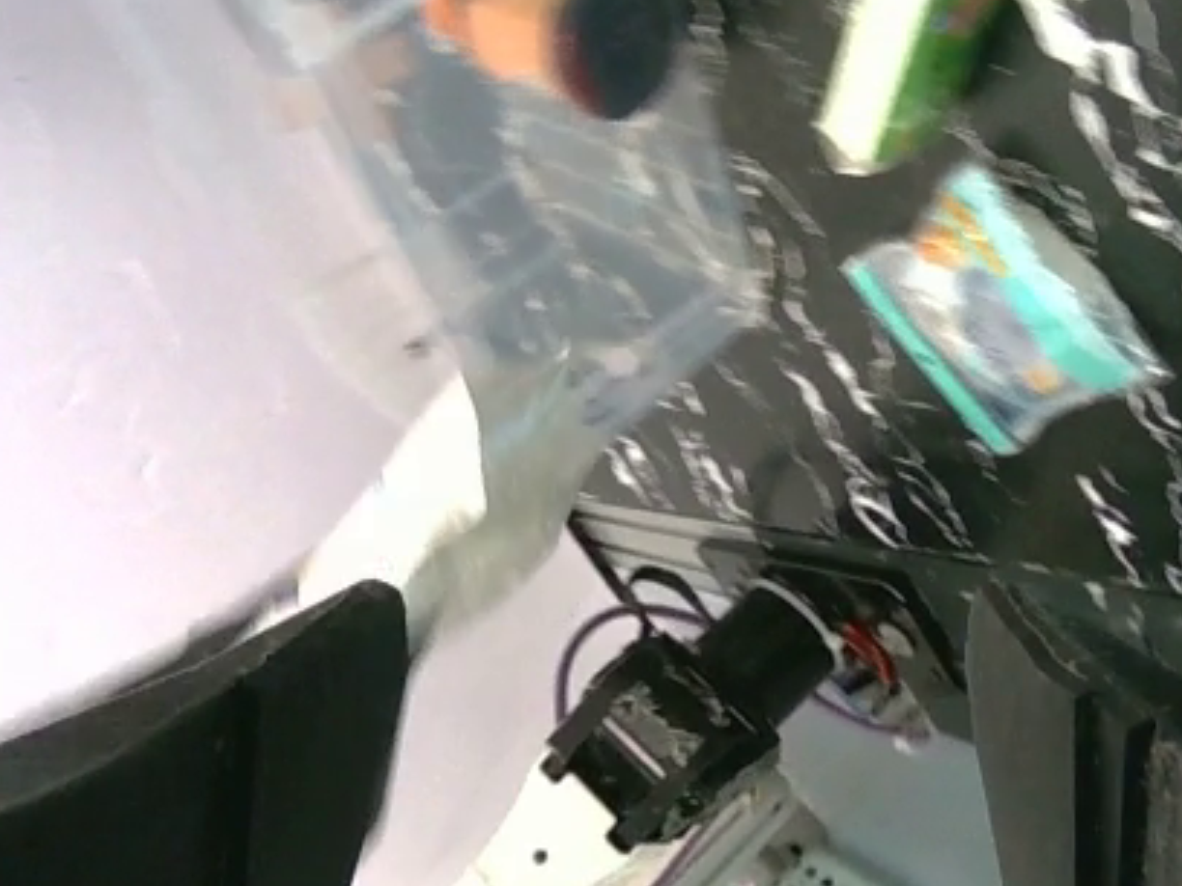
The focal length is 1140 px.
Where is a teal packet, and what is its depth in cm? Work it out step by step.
Location: (992, 302)
Edge pixels: (923, 217), (1079, 404)
Size in pixels = √((1079 − 923)² + (404 − 217)²) = 244 px
True size ≈ 6.7 cm
Distance from the camera = focal length × true size ÷ size in pixels = 1140 × 6.7 ÷ 244 = 31.3 cm
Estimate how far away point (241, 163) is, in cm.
42.1
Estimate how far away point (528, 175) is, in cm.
39.8
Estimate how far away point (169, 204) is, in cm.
70.7
